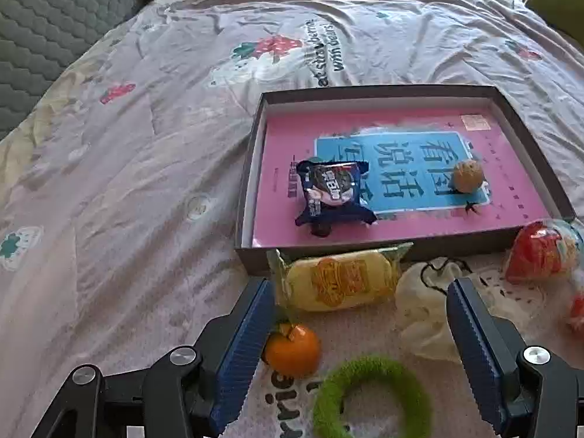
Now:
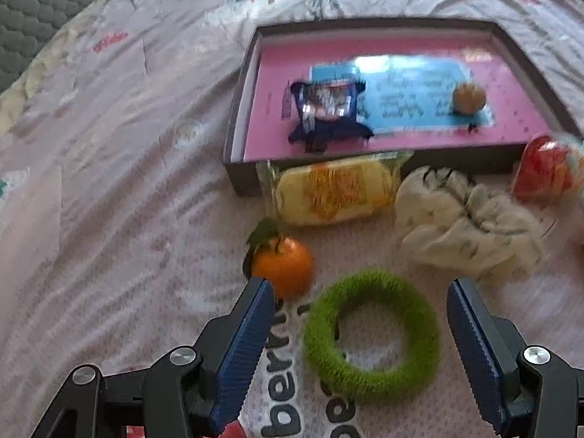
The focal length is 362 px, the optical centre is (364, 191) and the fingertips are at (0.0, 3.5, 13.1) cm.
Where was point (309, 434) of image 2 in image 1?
out of view
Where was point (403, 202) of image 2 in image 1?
[402, 296]
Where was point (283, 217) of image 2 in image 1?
[292, 305]
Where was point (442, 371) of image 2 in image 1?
out of view
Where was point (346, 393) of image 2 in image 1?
out of view
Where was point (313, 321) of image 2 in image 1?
[320, 400]
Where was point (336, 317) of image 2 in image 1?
[341, 396]
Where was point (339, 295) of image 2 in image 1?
[344, 377]
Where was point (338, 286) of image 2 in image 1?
[343, 369]
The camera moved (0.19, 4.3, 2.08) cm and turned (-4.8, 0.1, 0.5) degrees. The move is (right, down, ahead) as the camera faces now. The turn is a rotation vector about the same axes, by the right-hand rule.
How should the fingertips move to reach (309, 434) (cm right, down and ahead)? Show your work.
Same point in image 1: out of view, so can't triangulate
Depth ≈ 15.4 cm
Right of the camera ≈ -2.8 cm
Down from the camera ≈ 12.5 cm
From the fingertips = (right, down, depth) - fingertips = (-2.8, 12.5, 15.4) - (0.0, 3.5, 13.1) = (-2.8, 9.0, 2.3) cm
Between the fingers? no
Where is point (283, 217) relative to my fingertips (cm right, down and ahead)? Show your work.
Same point in image 1: (292, 305)
Lens distortion: too large to triangulate
Depth ≈ 23.3 cm
Right of the camera = (x - centre x) × depth / focal length = (283 - 364) × 23.3 / 362 = -5.2 cm
Down from the camera = (y - centre y) × depth / focal length = (217 - 191) × 23.3 / 362 = 1.7 cm
From the fingertips = (right, down, depth) - fingertips = (-5.2, 1.7, 23.3) - (0.0, 3.5, 13.1) = (-5.2, -1.8, 10.2) cm
Between the fingers? no
